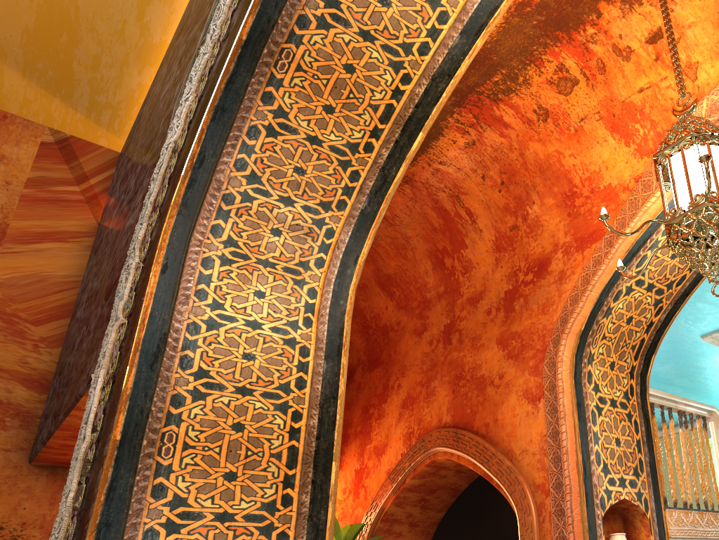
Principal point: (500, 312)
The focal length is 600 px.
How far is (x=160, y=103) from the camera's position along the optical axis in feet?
17.1

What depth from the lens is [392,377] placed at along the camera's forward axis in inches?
288

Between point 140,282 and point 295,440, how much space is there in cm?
124

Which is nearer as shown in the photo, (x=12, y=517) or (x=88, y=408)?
(x=88, y=408)

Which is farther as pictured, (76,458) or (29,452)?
(29,452)

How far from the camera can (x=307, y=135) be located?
341 cm

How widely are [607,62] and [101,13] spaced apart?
5.29 m

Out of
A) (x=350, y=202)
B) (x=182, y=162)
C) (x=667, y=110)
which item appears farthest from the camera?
(x=667, y=110)

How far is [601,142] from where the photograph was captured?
16.9 feet

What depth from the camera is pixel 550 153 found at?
5460 mm

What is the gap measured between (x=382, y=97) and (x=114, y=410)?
2138mm

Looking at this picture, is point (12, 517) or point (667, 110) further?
point (12, 517)

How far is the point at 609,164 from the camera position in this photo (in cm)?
516

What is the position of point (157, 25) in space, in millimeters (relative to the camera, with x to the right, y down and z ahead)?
(-3623, -2961, 6173)

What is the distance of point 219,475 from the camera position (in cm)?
300

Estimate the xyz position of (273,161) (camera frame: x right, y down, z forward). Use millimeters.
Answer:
(-1321, -859, 3394)

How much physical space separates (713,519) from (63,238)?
7723 millimetres

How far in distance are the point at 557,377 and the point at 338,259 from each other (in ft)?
7.10

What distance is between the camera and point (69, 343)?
5.83 metres

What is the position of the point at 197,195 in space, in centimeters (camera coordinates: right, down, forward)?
(-168, -64, 326)

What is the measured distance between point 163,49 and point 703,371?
28.1 feet

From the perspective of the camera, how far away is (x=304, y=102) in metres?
3.31

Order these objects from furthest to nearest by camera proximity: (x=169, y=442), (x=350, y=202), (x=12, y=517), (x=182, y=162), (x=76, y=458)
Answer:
(x=12, y=517), (x=350, y=202), (x=182, y=162), (x=169, y=442), (x=76, y=458)
